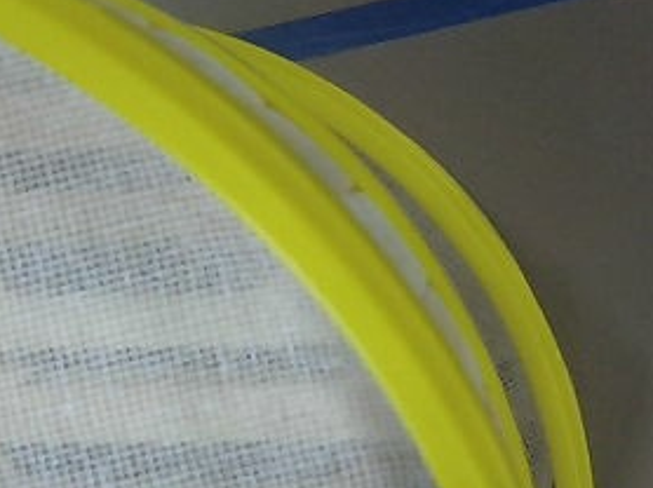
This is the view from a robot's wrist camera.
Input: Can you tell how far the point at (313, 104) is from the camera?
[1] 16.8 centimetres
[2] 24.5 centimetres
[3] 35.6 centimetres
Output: [2]
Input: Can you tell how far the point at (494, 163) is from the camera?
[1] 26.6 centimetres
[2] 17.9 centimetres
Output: [1]
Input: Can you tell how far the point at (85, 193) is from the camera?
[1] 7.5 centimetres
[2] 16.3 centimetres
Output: [2]
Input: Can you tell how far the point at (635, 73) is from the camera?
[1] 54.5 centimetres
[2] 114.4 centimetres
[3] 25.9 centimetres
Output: [3]
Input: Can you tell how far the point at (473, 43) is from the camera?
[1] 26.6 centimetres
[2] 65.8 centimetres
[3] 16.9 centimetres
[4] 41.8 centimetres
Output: [1]
